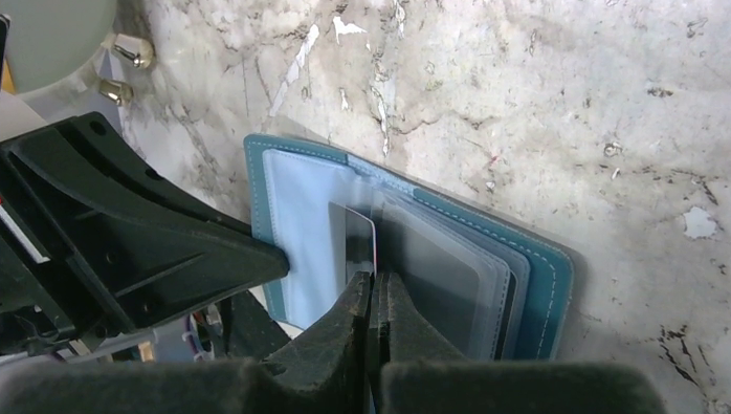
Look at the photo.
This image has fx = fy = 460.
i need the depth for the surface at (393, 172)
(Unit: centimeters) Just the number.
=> 16.1
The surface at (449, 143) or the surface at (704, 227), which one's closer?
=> surface at (704, 227)
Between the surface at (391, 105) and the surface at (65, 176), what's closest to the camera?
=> surface at (391, 105)
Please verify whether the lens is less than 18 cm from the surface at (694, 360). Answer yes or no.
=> yes
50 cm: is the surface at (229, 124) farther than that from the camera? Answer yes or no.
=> no
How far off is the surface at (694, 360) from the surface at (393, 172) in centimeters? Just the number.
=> 10.3
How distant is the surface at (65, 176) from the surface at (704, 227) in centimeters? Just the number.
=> 22.5
